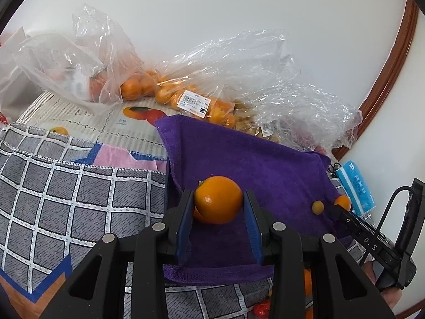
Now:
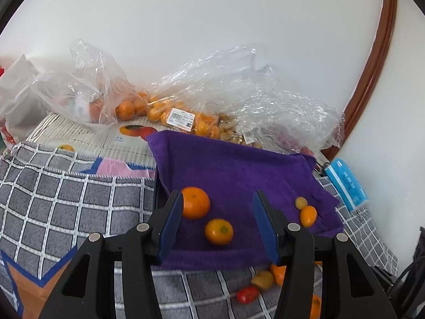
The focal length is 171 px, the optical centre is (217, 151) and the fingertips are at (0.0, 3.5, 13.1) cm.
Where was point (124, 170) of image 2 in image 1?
[127, 160]
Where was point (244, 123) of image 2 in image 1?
[264, 114]
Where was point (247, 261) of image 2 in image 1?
[267, 273]
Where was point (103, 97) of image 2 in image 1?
[106, 71]
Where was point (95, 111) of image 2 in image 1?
[95, 88]
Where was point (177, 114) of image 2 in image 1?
[190, 98]
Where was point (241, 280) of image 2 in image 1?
[259, 293]
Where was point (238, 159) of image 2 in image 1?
[256, 153]
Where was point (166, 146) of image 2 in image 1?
[178, 134]
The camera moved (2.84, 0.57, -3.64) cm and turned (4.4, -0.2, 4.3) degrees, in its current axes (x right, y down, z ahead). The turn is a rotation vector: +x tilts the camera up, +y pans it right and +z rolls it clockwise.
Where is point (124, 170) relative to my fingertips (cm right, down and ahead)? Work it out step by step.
In image 1: (127, 160)
Lens distortion: too large to triangulate
Depth by eye ≈ 22.2 cm
Right of the camera ≈ -13.6 cm
Down from the camera ≈ 2.8 cm
Offset = (right, down, depth) − fingertips = (-13.6, 2.8, 22.2) − (0.0, 3.5, 13.1) = (-13.6, -0.7, 9.1) cm
Would closing now pinch that exact spot? no
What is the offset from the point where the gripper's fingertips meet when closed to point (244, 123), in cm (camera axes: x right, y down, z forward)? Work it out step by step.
In image 1: (264, 114)
Lens distortion: small
Corrected for the turn = (264, 114) rotated by (-4.4, 0.2, -4.3) degrees = (262, 124)
Shift in x = 262 − 244 = 18 px
Pixels from centre = 262 − 217 = 45 px
Depth = (focal length × move right − pixels from centre × move ahead) / shift = (171 × 2.84 − 45 × (-3.64)) / 18 = (485.64 − (-163.8)) / 18 = 649.44 / 18 = 36.1 cm
Right of the camera = (x − centre x) × depth / focal length = (244 − 217) × 36.1 / 171 = 5.7 cm
Down from the camera = (y − centre y) × depth / focal length = (123 − 151) × 36.1 / 171 = -5.9 cm
Offset = (right, down, depth) − fingertips = (5.7, -5.9, 36.1) − (0.0, 3.5, 13.1) = (5.7, -9.4, 23.0) cm
Would closing now pinch that exact spot? no
